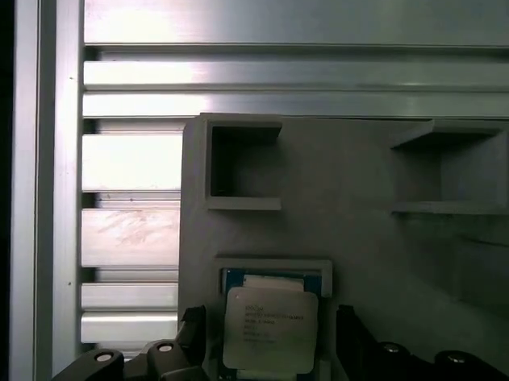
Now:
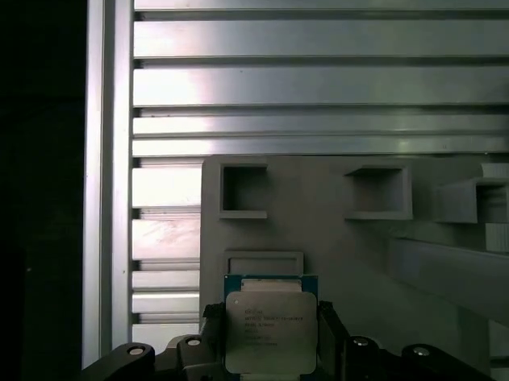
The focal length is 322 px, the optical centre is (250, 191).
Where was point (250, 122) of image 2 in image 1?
[255, 70]
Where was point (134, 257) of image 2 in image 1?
[84, 263]
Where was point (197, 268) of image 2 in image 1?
[174, 280]
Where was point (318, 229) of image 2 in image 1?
[352, 227]
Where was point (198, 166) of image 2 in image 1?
[179, 132]
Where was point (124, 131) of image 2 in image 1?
[71, 79]
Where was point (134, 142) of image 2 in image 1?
[86, 96]
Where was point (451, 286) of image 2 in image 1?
out of view
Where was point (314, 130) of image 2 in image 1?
[348, 82]
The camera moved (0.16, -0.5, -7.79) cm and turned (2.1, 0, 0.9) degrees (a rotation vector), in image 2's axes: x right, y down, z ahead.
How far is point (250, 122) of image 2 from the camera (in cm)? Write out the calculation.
In image 1: (255, 70)
Lens distortion: small
With the camera's turn undone = (255, 70) rotated by (-2.1, 0, -0.9) degrees = (253, 83)
Parallax in y = 83 − 122 = -39 px
Pixels from centre = 83 − 191 = -108 px
Depth = (focal length × move down − pixels from centre × move ahead) / parallax = (322 × (-0.5) − (-108) × (-7.79)) / (-39) = (-161 − 841.32) / (-39) = -1002.32 / (-39) = 25.7 cm
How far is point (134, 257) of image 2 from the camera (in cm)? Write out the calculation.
In image 1: (84, 263)
Lens distortion: small
With the camera's turn undone = (84, 263) rotated by (-2.1, 0, -0.9) degrees = (84, 278)
Parallax in x = 84 − 134 = -50 px
Pixels from centre = 84 − 250 = -166 px
Depth = (focal length × move right − pixels from centre × move ahead) / parallax = (322 × 0.16 − (-166) × (-7.79)) / (-50) = (51.52 − 1293.14) / (-50) = -1241.62 / (-50) = 24.8 cm
